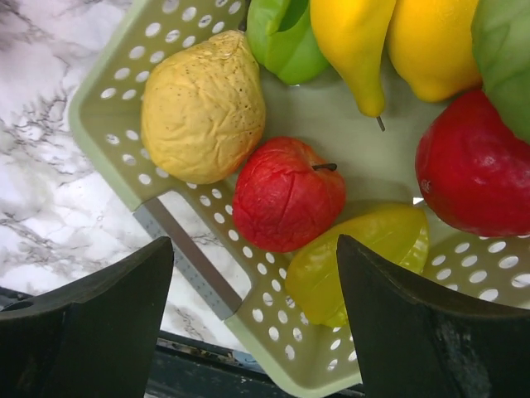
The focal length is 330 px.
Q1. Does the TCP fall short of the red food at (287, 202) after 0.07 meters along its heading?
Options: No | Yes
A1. No

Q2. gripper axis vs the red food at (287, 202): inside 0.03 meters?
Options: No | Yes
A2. Yes

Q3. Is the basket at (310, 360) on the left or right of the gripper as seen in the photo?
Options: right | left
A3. right

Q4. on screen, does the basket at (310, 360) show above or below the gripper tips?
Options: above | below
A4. below

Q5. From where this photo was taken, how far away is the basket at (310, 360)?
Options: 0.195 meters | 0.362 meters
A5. 0.195 meters

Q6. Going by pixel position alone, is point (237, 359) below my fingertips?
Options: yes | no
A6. yes

